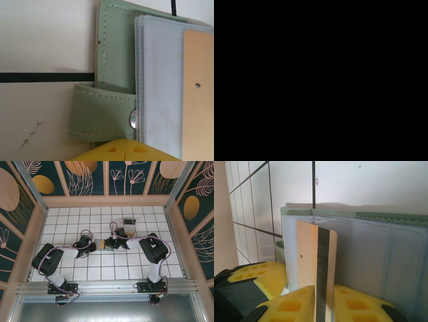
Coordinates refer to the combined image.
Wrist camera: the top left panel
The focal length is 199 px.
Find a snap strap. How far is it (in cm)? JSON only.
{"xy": [100, 113], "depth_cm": 8.4}
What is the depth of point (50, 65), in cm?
8.6
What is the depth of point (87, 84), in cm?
9.3
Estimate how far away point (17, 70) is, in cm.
7.9
